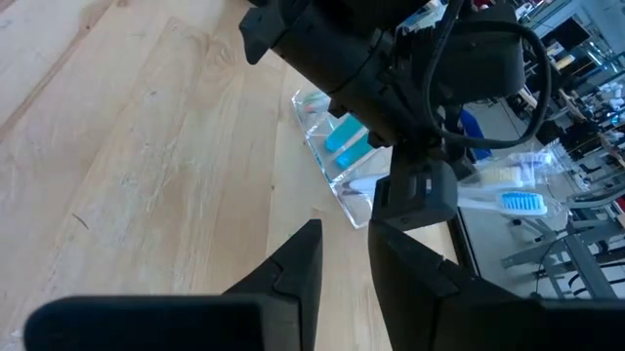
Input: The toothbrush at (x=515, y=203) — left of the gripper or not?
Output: nope
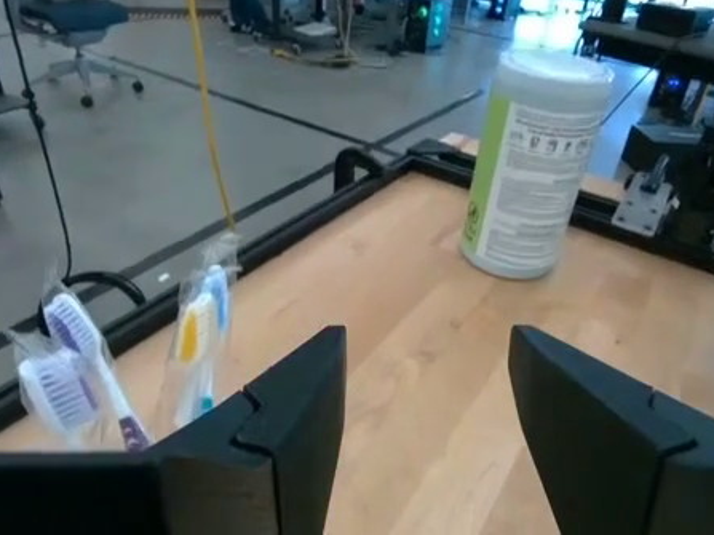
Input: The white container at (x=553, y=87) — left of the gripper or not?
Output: nope
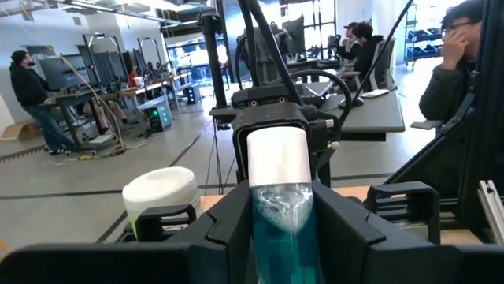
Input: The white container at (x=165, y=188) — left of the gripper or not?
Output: yep
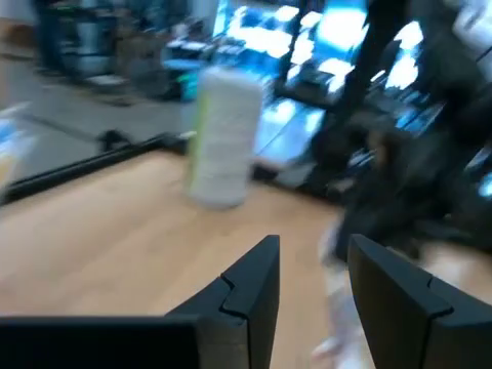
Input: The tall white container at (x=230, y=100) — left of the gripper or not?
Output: yep
